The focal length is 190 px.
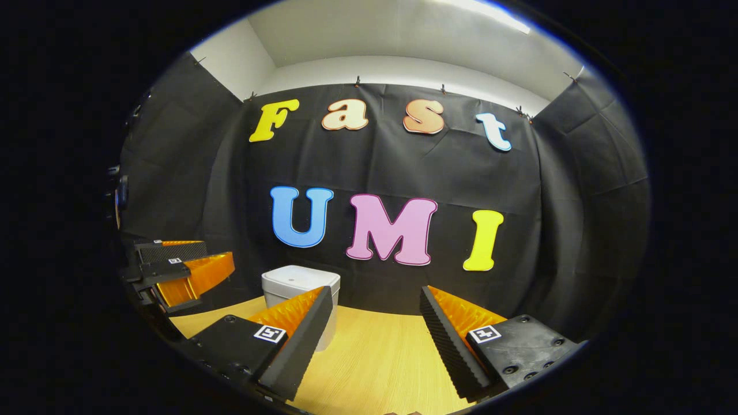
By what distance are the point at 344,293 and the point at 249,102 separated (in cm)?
142.6

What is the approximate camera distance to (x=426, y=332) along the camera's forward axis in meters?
0.595

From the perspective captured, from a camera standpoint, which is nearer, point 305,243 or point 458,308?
point 458,308

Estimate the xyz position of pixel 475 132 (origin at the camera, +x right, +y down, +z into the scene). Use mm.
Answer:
(589, -513, 824)

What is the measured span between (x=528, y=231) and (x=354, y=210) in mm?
909

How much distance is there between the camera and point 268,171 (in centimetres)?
80.9

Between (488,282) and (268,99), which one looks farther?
(268,99)

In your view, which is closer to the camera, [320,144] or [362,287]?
[362,287]

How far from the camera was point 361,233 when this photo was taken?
2.491 ft

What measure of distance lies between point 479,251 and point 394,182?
0.529 m

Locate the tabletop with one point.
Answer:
[375,357]

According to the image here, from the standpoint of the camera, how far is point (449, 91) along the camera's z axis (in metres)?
0.959

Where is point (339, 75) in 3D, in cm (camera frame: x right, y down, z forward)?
(-23.8, -116.1, 97.9)

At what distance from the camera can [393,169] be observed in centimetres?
79.0

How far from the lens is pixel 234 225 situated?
2.491 feet

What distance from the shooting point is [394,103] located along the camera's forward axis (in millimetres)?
890

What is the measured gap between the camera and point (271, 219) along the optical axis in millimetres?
804

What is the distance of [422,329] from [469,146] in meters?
1.026
